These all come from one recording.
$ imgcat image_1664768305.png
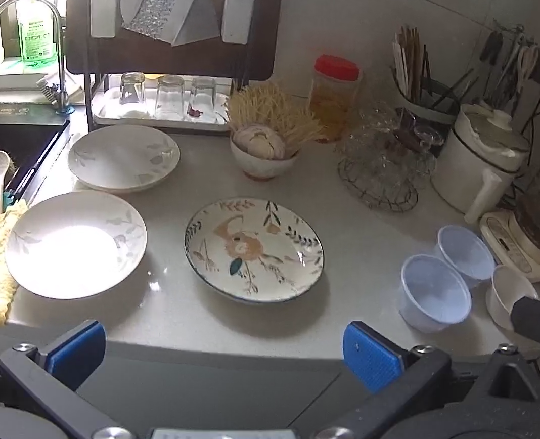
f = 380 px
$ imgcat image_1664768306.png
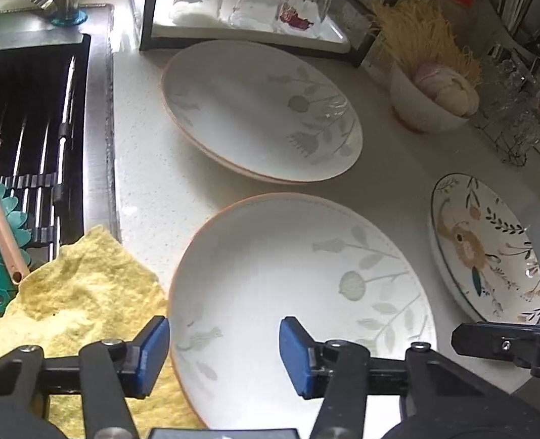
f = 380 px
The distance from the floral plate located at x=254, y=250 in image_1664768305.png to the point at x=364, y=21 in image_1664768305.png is 20.6 inches.
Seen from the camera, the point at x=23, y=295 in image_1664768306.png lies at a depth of 8.6 inches.
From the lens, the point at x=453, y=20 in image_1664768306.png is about 21.8 inches away.
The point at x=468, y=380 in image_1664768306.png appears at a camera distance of 3.1 inches.
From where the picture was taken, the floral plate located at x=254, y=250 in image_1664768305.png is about 19.0 inches away.
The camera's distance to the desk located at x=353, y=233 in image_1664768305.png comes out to 22.1 inches.
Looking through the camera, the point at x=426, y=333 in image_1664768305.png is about 17.7 inches away.
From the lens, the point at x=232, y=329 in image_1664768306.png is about 9.6 inches away.
